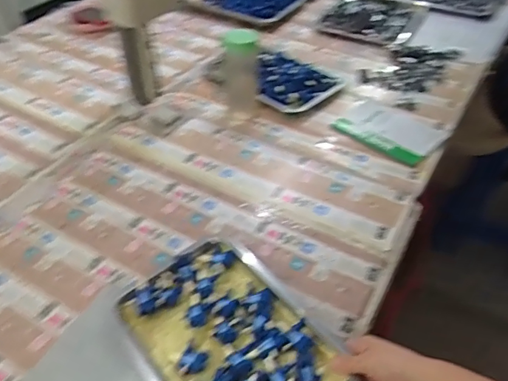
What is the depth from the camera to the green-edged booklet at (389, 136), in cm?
98.3
